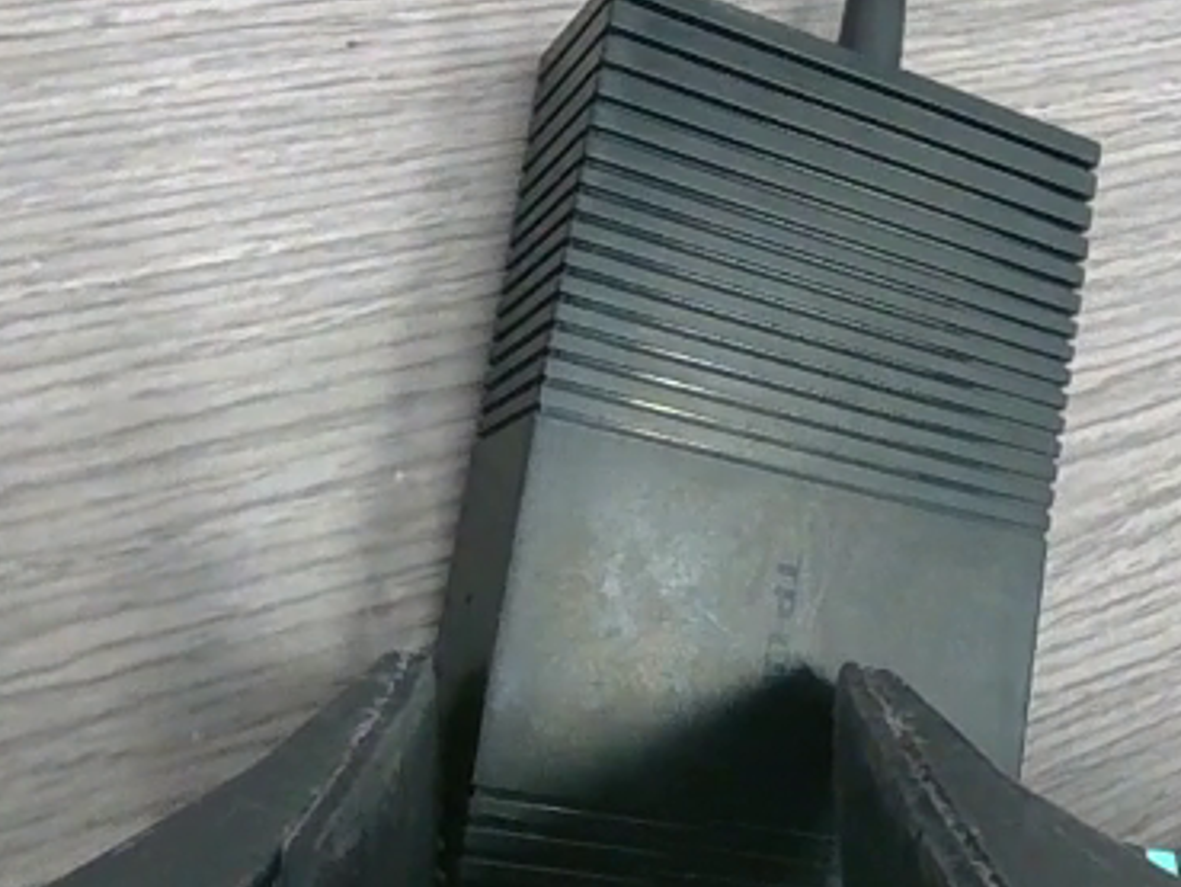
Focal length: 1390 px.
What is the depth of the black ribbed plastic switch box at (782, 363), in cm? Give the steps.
Physical size ≈ 8.2 cm
Endpoints: (716, 786), (833, 46)
Size in the image = √((833 − 716)² + (786 − 46)²) = 749 px
Distance = focal length × physical size ÷ size in the image = 1390 × 8.2 ÷ 749 = 15.2 cm
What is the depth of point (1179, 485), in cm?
20.4
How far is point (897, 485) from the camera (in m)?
0.153
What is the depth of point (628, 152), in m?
0.145
